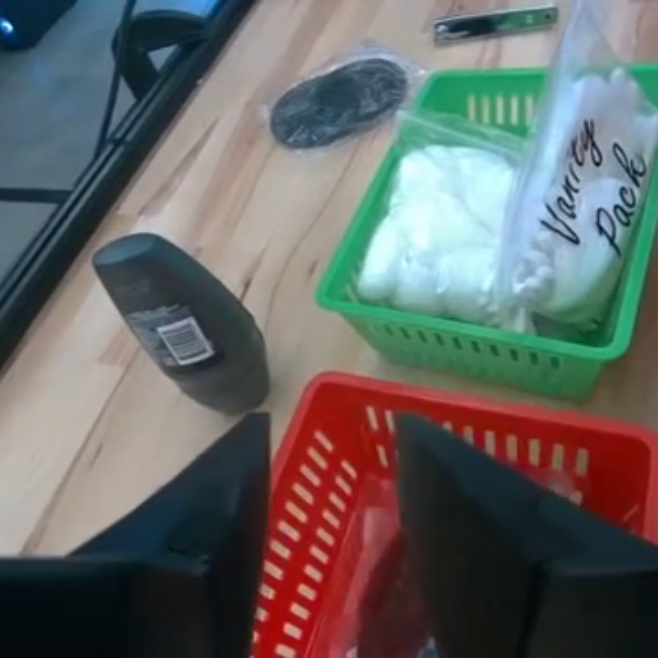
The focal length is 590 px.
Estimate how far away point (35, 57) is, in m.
3.032
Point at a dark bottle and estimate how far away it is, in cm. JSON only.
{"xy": [192, 322], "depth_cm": 23.2}
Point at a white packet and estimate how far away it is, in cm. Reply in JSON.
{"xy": [582, 185], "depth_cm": 20.2}
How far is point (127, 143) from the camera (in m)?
0.457
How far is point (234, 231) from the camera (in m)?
0.372
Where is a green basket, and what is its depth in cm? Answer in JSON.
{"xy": [541, 364], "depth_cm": 21.2}
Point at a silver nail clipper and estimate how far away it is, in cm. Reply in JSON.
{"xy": [472, 26], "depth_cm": 41.0}
